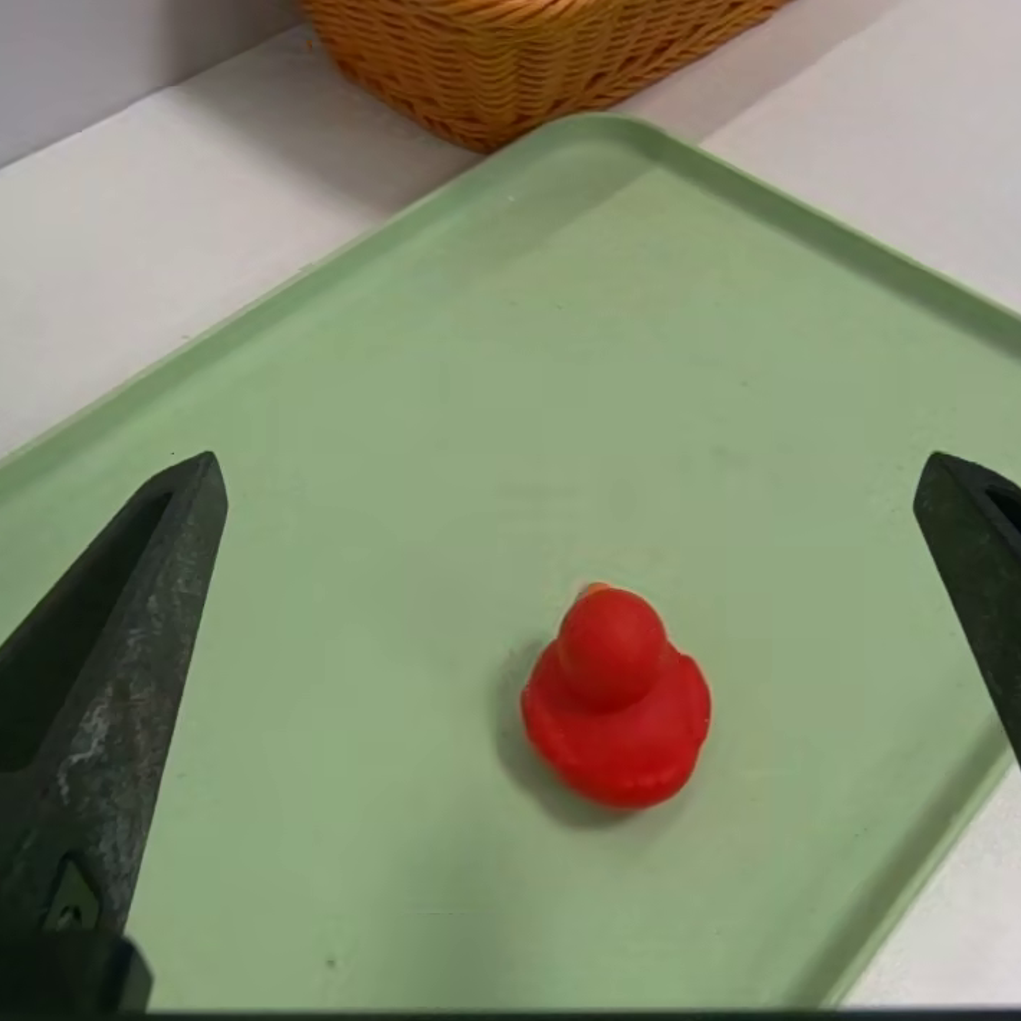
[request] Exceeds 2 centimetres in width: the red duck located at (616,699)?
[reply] Yes
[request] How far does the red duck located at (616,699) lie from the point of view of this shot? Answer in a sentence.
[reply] It's 21.7 centimetres away.
